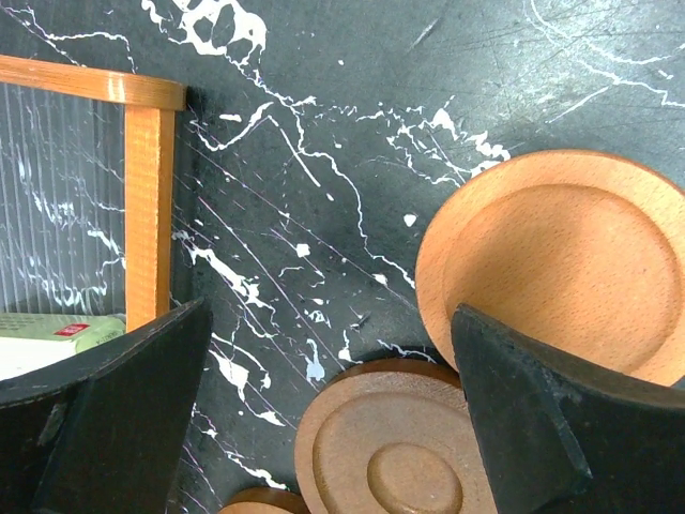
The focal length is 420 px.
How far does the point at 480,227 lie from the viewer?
0.14 metres

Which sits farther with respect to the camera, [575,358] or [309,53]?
[309,53]

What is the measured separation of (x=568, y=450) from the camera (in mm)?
73

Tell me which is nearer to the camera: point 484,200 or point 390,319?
point 484,200

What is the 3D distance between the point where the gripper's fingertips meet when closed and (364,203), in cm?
4.5

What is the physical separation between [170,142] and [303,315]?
9.2cm

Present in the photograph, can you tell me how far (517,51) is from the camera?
130 mm

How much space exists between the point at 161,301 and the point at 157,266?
18mm

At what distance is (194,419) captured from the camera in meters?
0.23

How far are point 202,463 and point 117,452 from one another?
0.17 meters

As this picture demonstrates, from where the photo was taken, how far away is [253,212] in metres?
0.19

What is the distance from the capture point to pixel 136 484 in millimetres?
96

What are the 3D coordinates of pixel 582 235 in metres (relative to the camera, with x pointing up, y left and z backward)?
(0.008, -0.077, -0.129)

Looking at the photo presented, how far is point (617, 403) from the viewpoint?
6.3cm

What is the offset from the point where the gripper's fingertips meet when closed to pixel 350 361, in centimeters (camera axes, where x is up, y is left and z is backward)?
(-2.5, -0.9, -3.4)

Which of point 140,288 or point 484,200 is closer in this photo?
point 484,200

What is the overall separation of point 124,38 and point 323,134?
112 millimetres

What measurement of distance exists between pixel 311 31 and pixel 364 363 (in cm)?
13.3

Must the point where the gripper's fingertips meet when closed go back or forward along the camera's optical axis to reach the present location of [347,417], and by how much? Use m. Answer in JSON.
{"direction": "forward", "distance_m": 0.028}

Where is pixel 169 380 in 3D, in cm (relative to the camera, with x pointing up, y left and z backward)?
(-3.3, 4.5, -11.4)

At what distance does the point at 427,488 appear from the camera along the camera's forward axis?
6.89 inches

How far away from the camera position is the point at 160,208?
0.582 ft

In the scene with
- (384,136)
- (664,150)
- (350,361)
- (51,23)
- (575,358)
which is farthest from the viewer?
(51,23)

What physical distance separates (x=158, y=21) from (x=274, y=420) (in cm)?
19.3

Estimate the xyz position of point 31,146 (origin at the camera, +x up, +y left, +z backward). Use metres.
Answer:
(0.065, 0.174, -0.238)

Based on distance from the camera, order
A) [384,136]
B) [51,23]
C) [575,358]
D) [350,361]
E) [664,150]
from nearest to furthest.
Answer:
[575,358] < [664,150] < [384,136] < [350,361] < [51,23]

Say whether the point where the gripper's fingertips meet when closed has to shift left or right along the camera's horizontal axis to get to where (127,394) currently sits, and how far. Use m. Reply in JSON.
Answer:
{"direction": "left", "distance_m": 0.044}
